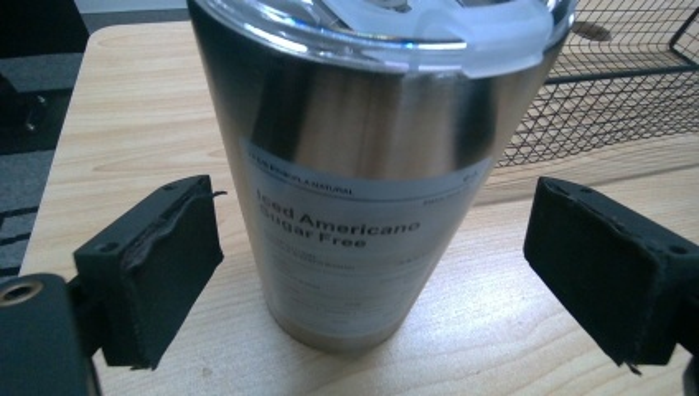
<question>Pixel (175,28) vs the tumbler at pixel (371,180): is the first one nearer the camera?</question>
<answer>No</answer>
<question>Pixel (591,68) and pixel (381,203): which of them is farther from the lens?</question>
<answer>pixel (591,68)</answer>
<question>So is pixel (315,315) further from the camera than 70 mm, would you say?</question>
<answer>Yes</answer>
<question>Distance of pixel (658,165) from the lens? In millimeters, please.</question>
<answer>289</answer>
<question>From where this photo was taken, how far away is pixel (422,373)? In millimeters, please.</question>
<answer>180</answer>
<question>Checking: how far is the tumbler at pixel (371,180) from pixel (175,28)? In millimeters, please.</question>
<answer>382</answer>
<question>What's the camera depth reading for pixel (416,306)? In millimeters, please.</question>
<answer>202</answer>
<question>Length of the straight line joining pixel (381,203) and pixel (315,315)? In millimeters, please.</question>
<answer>80</answer>
